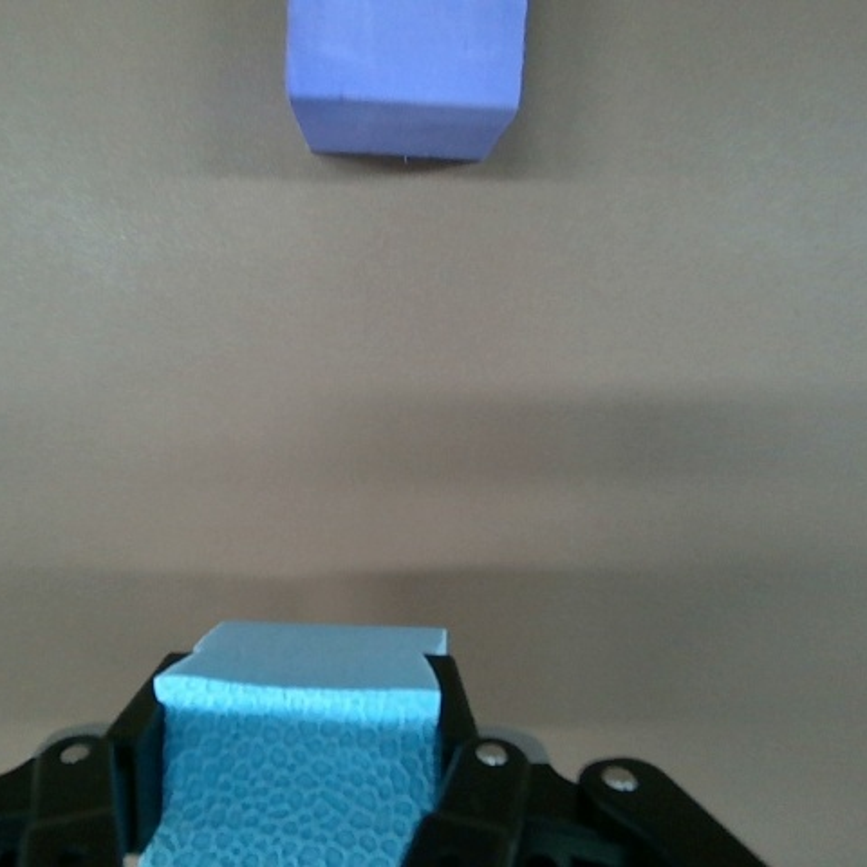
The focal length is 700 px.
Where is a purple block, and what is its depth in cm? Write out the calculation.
Position in the image: (405, 73)
Opposite edges: (286, 81), (522, 81)
Size in the image = 522 - 286 = 236 px
Real size ~ 5.9 cm
Distance = focal length * real size / size in the image = 700 * 5.9 / 236 = 17.5 cm
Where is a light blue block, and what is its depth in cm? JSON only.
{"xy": [300, 750], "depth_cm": 12.8}
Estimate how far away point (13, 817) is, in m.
0.106
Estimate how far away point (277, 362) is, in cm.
24.5
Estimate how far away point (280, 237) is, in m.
0.238
